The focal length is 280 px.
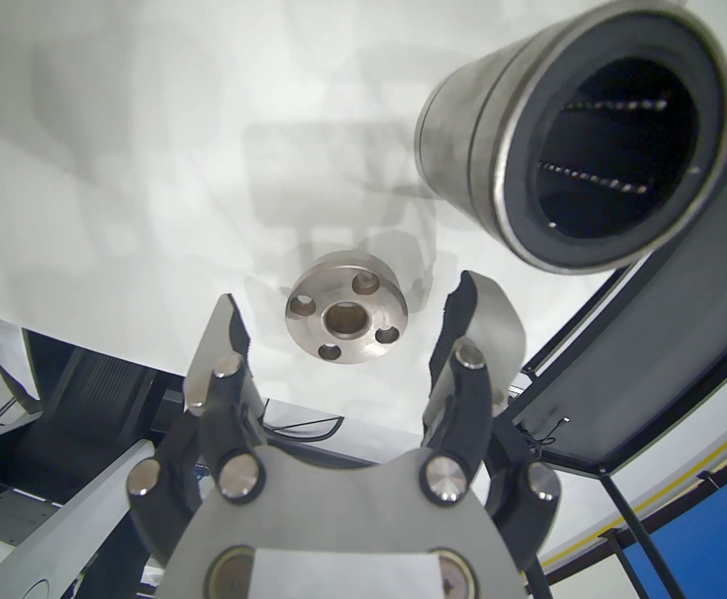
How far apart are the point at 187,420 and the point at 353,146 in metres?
0.112

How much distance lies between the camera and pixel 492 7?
0.082m

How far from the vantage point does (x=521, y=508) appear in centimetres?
6.4

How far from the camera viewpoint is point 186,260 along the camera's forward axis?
0.130 m

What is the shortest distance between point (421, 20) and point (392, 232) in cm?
7.6

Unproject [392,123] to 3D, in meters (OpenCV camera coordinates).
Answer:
(0.010, -0.067, 0.101)

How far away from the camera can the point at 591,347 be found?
427 millimetres

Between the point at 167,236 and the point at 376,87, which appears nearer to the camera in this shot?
the point at 376,87

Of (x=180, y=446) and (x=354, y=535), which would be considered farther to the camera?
(x=180, y=446)

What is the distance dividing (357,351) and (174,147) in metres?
0.115

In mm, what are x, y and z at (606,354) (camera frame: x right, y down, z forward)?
(398, 92, 441)

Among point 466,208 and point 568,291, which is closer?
point 466,208

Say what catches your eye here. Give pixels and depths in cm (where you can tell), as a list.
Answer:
- round metal flange (346, 316): 12.2 cm
- metal cylinder (570, 147)

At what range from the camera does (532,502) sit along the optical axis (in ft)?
0.212

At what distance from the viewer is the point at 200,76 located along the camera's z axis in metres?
0.090

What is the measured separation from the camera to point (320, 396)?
0.188 meters

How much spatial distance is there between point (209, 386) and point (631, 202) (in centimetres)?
12.1

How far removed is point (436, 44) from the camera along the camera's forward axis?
0.088 m
